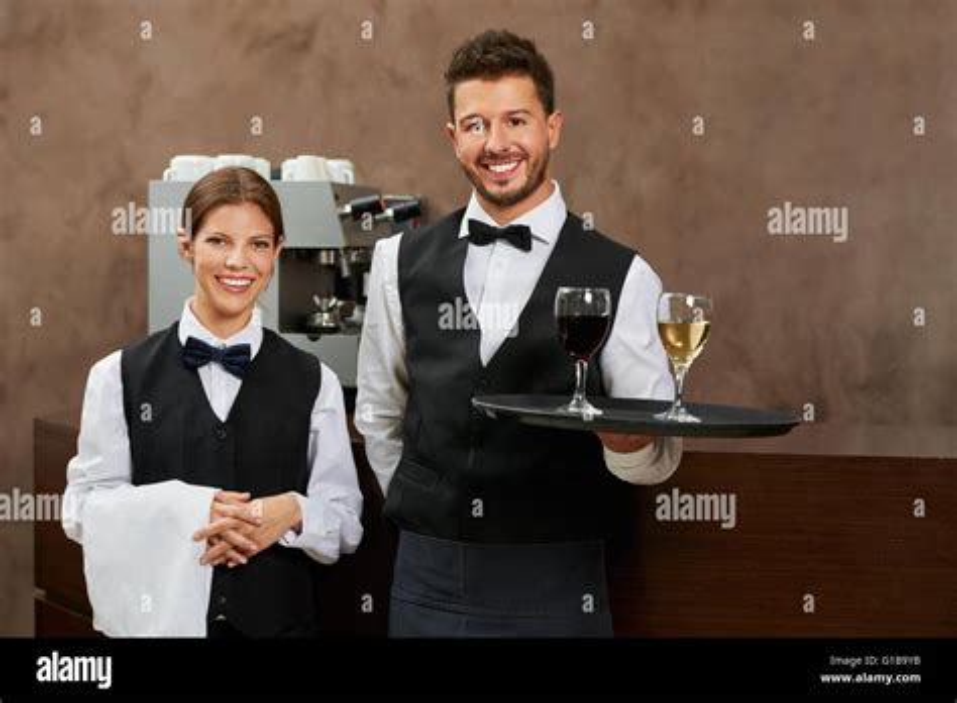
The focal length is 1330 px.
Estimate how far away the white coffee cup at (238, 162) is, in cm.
328.7
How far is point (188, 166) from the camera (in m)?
3.295
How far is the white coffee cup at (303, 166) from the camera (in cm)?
327.1
